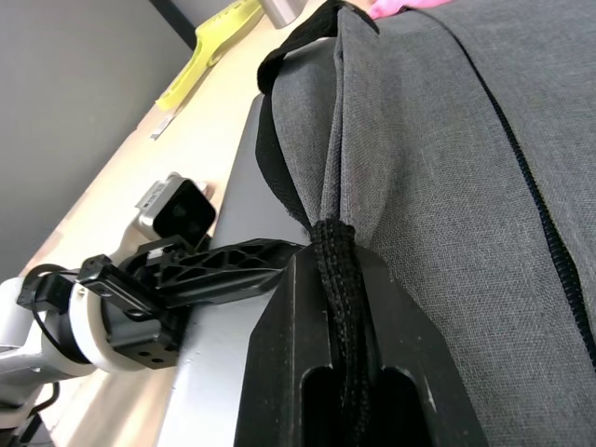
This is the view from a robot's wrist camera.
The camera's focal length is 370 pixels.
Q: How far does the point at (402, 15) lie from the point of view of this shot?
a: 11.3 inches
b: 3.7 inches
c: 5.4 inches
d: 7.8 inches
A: d
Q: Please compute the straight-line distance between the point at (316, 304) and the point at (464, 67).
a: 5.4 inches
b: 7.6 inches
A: a
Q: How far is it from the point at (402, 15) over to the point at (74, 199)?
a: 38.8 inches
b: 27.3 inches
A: b
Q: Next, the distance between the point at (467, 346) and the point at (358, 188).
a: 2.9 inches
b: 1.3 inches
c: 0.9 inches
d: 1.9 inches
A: d
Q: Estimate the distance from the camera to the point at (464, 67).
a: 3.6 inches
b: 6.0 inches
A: b
